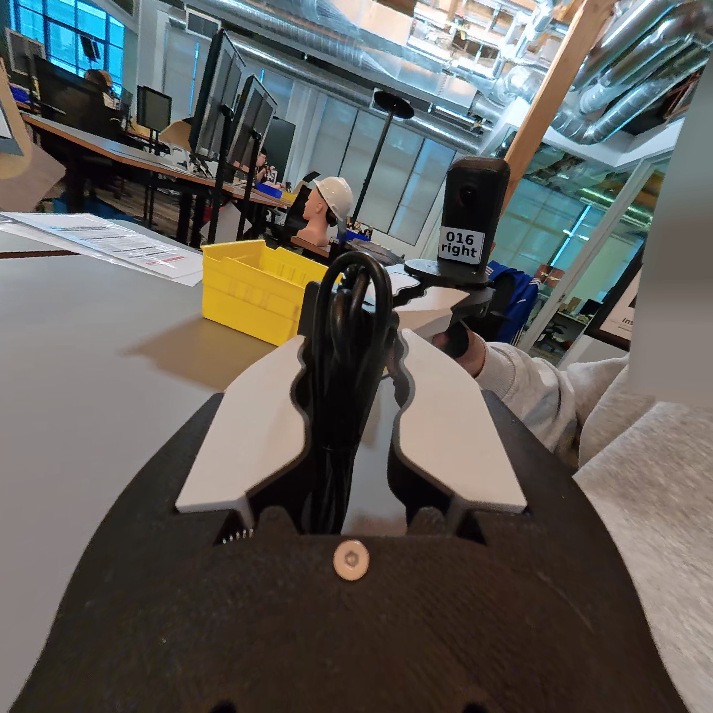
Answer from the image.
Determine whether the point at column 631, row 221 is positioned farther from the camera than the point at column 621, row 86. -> yep
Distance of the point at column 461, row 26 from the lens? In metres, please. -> 3.32 m
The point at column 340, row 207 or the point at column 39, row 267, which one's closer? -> the point at column 39, row 267
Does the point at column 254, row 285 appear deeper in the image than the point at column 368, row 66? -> nope
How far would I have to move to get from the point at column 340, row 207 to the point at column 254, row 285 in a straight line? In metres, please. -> 1.50 m
